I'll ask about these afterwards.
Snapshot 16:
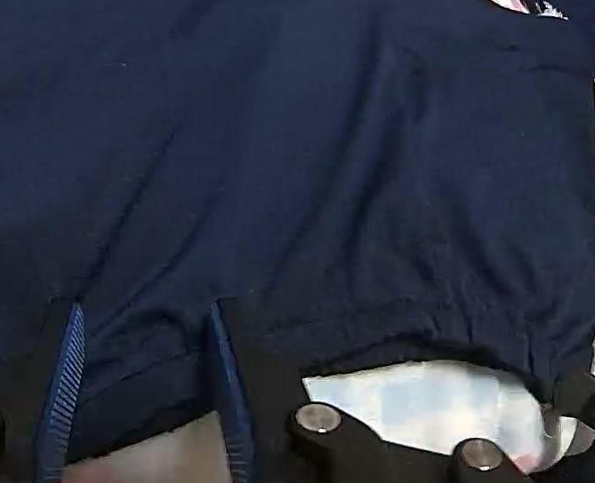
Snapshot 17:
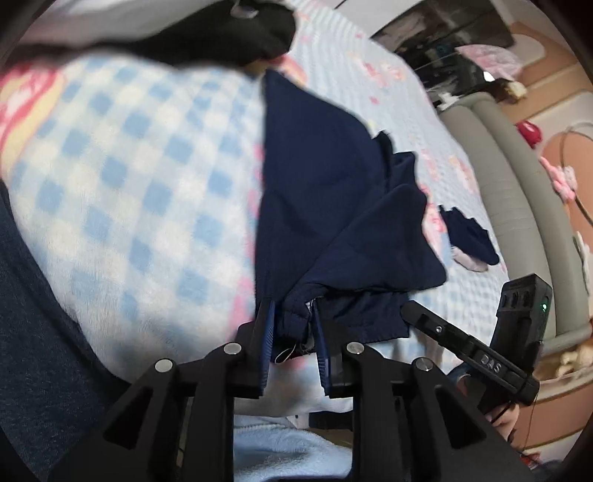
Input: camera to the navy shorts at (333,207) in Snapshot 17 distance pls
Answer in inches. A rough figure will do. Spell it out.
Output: seven inches
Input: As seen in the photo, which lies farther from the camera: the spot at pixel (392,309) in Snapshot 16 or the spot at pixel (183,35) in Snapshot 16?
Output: the spot at pixel (392,309) in Snapshot 16
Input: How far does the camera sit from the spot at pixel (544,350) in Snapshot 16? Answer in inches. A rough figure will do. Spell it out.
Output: nine inches
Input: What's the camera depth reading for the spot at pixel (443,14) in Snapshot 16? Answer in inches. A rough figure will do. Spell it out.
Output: ten inches
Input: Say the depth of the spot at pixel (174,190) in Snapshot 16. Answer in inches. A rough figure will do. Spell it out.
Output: five inches
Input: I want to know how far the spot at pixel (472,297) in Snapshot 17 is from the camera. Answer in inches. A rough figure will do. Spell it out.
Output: fourteen inches
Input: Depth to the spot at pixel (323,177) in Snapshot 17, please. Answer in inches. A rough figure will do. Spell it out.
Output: seven inches
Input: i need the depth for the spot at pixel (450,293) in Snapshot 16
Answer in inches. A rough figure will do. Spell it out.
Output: eight inches
